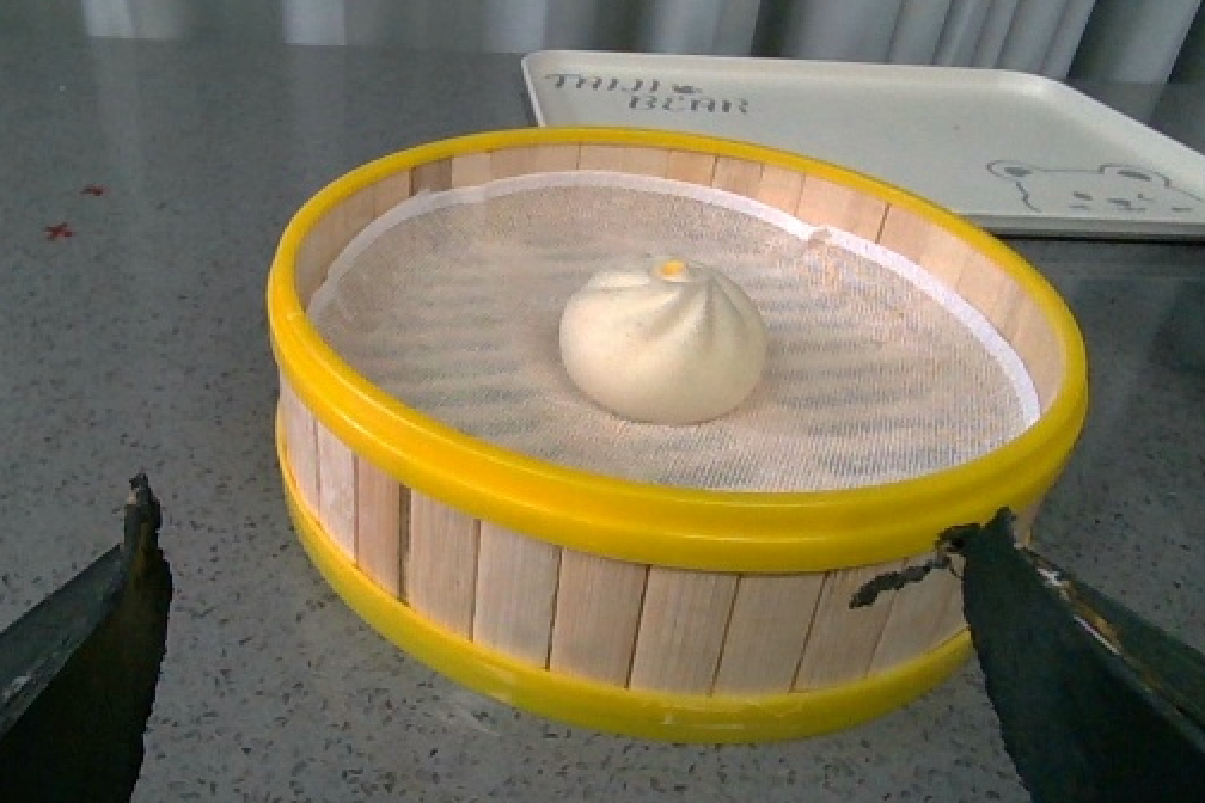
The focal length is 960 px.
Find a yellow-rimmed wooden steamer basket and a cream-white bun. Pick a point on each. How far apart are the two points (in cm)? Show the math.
Yellow-rimmed wooden steamer basket: pixel (582, 596), depth ≈ 19.1 cm
Cream-white bun: pixel (661, 338), depth ≈ 25.3 cm
Difference in the image plane ≈ 6.0 cm
Depth difference = 25.3 - 19.1 = 6.2 cm
Total distance = √(difference in the image plane² + depth difference²) = √(6.0² + 6.2²) = 8.6 cm
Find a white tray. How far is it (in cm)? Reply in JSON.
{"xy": [1029, 158], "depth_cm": 56.7}
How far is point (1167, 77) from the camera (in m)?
0.748
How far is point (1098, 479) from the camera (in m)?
0.299
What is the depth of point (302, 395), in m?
0.221
